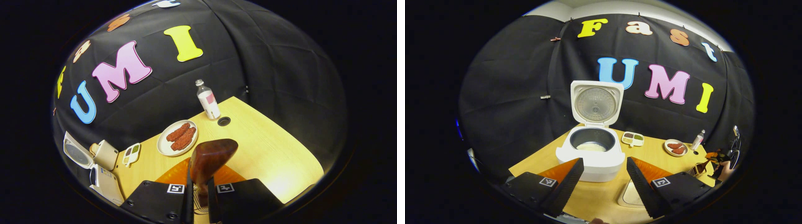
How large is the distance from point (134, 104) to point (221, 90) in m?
0.618

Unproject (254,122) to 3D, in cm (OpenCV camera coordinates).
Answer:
(20.7, 3.3, 33.3)

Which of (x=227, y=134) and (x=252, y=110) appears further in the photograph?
(x=252, y=110)

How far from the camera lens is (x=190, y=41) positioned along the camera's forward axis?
47.9 centimetres

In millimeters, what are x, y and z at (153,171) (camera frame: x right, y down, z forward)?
(-182, 258, 303)

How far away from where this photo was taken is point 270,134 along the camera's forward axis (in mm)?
255

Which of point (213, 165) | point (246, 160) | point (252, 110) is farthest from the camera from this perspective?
point (252, 110)

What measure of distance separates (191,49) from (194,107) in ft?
1.478

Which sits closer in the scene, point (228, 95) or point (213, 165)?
point (213, 165)

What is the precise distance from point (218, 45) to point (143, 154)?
2.987 ft

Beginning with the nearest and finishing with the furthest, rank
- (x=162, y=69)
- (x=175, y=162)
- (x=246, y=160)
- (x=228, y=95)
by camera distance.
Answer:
1. (x=246, y=160)
2. (x=175, y=162)
3. (x=162, y=69)
4. (x=228, y=95)

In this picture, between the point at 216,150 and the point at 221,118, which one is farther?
the point at 221,118

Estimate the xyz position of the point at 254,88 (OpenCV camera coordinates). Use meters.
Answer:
(0.467, -0.243, 0.722)

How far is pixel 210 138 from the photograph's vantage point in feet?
1.173

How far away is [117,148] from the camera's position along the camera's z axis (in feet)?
1.904

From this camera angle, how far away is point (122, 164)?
0.400 meters

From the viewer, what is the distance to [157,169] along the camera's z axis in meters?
0.308

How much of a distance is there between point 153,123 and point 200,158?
2.104 ft

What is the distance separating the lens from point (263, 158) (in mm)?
206

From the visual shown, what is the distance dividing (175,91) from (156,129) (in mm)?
328

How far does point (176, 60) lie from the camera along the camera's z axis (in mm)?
513

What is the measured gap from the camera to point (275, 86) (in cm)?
51.5

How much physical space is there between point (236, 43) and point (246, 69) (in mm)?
263
